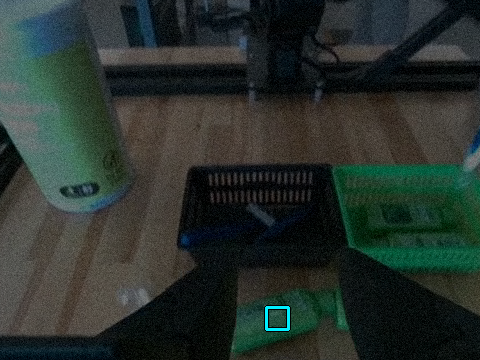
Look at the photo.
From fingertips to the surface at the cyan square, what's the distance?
around 212 millimetres
